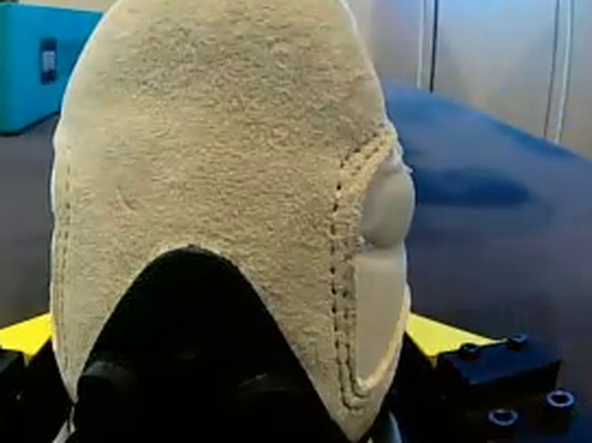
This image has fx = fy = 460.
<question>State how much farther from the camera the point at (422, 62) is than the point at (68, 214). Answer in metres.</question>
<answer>2.09 metres</answer>
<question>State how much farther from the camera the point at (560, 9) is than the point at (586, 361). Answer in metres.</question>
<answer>1.93 metres</answer>
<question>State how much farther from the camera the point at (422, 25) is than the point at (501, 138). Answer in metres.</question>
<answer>1.54 metres</answer>
